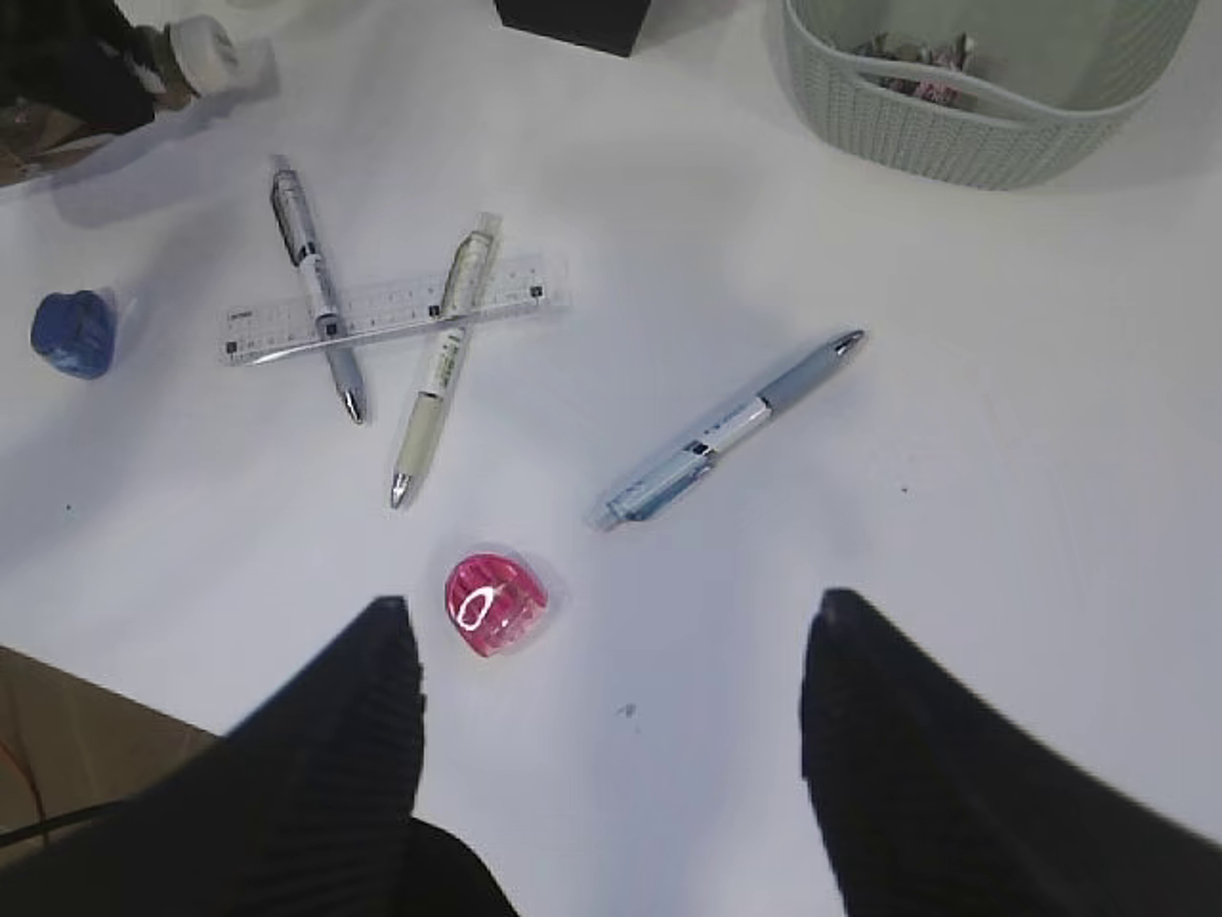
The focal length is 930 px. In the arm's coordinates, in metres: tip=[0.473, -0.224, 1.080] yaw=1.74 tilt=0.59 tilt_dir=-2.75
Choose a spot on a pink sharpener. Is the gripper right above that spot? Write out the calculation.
Pink sharpener: at (497, 604)
Where the gripper would land: (691, 573)
Error right in the image: about -0.083 m
Error up in the image: about -0.012 m
Image right, in the arm's axes = (cos(yaw), sin(yaw)) = (cos(1.74), sin(1.74)) = (-0.168, 0.986)
Image up, in the arm's axes = (-sin(yaw), cos(yaw)) = (-0.986, -0.168)
Move = error right * image right + error up * image up = -0.083 * (-0.168, 0.986) + (-0.012) * (-0.986, -0.168) = (0.026, -0.080) m
New position = tip + move = (0.473, -0.224) + (0.026, -0.080) = (0.499, -0.304) m
Length of the move = sqrt(0.026^2 + (-0.080)^2) = 0.084 m
Lined up (within 0.02 m)? 0.084 >= 0.02, so no
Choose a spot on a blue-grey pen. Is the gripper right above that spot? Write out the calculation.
Blue-grey pen: at (728, 430)
Where the gripper would land: (691, 573)
Error right in the image: about 0.018 m
Error up in the image: about 0.063 m
Image right, in the arm's axes = (cos(yaw), sin(yaw)) = (cos(1.74), sin(1.74)) = (-0.168, 0.986)
Image up, in the arm's axes = (-sin(yaw), cos(yaw)) = (-0.986, -0.168)
Move = error right * image right + error up * image up = 0.018 * (-0.168, 0.986) + 0.063 * (-0.986, -0.168) = (-0.065, 0.007) m
New position = tip + move = (0.473, -0.224) + (-0.065, 0.007) = (0.408, -0.217) m
Length of the move = sqrt((-0.065)^2 + 0.007^2) = 0.065 m
Lined up (within 0.02 m)? 0.065 >= 0.02, so no
